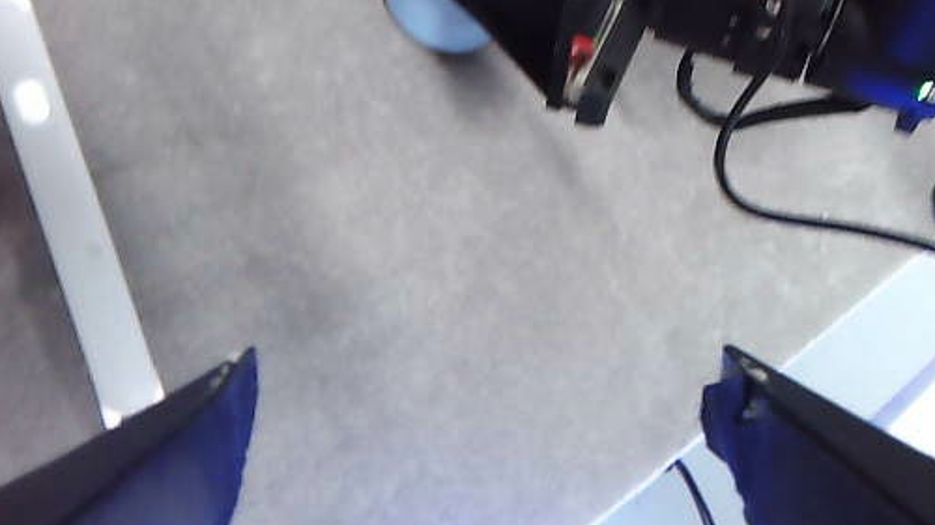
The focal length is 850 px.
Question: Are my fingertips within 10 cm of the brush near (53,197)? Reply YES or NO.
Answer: NO

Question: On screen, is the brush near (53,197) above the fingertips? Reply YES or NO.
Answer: YES

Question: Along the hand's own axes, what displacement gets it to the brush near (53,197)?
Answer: 15.1 cm to the left / 2.9 cm down / 17.3 cm forward

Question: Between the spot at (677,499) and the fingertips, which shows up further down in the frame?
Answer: the spot at (677,499)

